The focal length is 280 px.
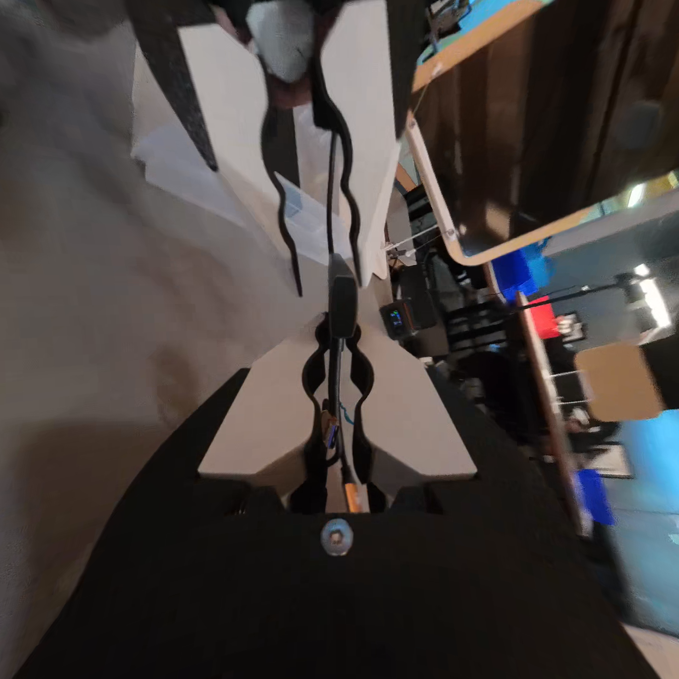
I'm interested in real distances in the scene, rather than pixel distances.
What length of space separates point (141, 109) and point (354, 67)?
0.271 metres

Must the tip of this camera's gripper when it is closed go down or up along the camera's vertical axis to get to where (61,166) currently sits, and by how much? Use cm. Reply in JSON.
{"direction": "up", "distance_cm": 12.4}

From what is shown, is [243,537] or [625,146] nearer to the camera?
[243,537]

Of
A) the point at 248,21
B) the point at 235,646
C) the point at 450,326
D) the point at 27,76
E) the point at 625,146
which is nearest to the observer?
the point at 235,646

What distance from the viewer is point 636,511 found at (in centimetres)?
268.5

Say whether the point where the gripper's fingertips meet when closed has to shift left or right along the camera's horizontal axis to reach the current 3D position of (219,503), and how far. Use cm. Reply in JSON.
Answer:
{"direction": "left", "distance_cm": 2.5}

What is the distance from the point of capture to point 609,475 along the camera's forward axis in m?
1.959

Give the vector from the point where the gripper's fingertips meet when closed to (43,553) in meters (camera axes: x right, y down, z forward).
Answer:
(-0.179, 0.143, 0.019)

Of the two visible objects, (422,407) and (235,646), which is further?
(422,407)

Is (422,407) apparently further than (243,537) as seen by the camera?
Yes

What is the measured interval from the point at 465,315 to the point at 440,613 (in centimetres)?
228.2

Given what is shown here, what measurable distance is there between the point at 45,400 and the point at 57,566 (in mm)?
102

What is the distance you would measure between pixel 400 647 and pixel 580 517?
180.9cm

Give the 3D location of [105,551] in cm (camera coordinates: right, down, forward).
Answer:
(-4.3, 3.9, 5.2)

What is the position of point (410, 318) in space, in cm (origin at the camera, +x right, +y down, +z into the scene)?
(14.1, -4.2, 56.6)

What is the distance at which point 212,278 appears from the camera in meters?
0.307

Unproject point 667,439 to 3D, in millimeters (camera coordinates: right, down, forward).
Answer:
(3044, 931, 2644)

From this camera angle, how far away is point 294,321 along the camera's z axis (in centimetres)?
38.9

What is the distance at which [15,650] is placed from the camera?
0.157 meters

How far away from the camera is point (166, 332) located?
0.257 m

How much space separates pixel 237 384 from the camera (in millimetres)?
89

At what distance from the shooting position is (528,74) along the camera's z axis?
0.438 m

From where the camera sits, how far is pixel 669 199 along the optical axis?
9.521 feet

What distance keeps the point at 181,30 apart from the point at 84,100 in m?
0.259

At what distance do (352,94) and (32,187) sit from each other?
25.4 cm

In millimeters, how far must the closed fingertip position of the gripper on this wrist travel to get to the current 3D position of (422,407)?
83

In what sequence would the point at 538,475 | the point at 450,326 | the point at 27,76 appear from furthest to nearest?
the point at 450,326
the point at 27,76
the point at 538,475
